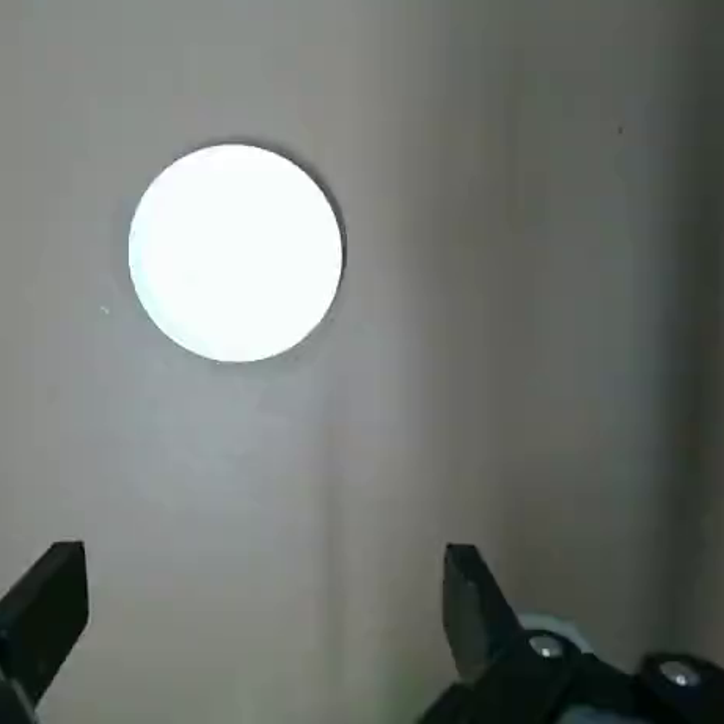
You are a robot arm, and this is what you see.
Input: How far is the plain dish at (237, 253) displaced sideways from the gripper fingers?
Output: 54 millimeters to the left.
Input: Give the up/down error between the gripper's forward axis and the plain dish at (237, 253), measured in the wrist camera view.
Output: 91 millimeters up.
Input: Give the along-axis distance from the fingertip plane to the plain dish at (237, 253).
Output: 392 millimeters.
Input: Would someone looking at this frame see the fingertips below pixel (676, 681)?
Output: No.
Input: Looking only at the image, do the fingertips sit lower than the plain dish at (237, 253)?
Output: Yes.
